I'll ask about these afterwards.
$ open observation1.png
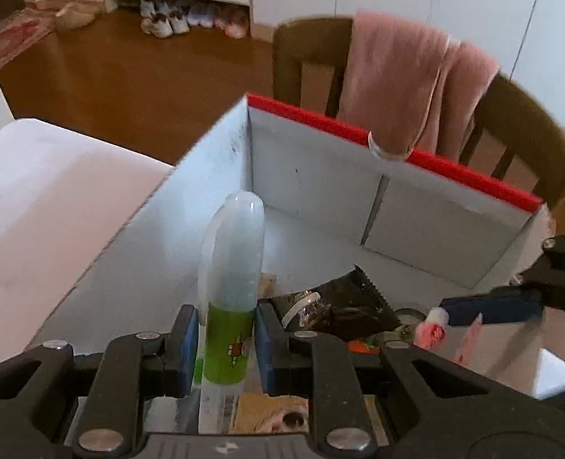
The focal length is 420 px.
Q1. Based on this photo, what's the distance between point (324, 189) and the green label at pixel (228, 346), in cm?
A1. 18 centimeters

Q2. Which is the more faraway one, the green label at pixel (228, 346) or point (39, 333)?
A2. point (39, 333)

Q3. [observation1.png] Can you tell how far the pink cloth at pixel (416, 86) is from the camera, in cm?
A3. 47 centimeters

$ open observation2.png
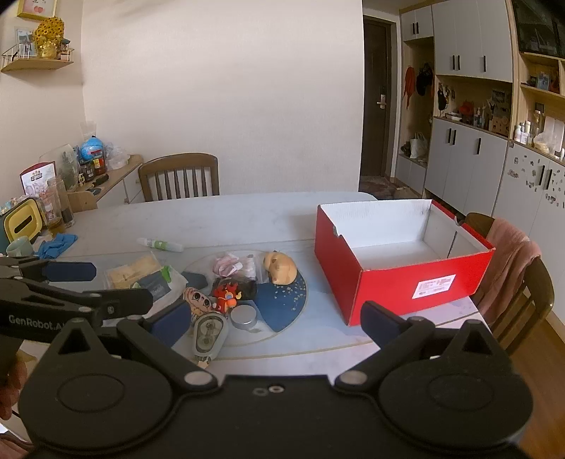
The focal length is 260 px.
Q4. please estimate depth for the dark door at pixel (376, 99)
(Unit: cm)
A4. 256 centimeters

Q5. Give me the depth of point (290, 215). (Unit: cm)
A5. 65 centimeters

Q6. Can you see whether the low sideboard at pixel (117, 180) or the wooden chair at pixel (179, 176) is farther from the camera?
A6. the wooden chair

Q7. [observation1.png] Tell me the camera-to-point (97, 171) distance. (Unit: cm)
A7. 35 centimeters

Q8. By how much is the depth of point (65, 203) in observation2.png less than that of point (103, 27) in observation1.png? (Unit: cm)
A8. 134 centimeters

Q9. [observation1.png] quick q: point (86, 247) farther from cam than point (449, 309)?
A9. yes

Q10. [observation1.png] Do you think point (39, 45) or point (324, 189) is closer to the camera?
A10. point (324, 189)

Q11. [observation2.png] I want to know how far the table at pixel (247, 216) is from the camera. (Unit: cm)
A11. 66 centimeters

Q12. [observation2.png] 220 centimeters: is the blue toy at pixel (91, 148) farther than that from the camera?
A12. no

